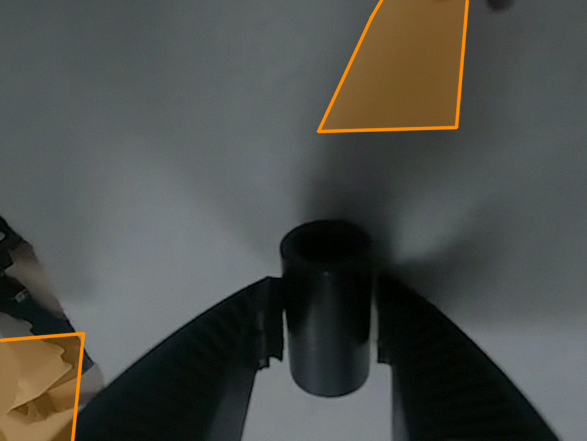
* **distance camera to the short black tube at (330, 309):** 12.1 cm.
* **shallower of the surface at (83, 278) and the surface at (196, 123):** The surface at (196, 123).
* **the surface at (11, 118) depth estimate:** 17.3 cm.
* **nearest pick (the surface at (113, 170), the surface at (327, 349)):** The surface at (327, 349).
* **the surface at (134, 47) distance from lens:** 13.5 cm.
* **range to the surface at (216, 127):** 13.6 cm.
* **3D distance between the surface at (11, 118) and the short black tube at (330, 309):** 11.7 cm.
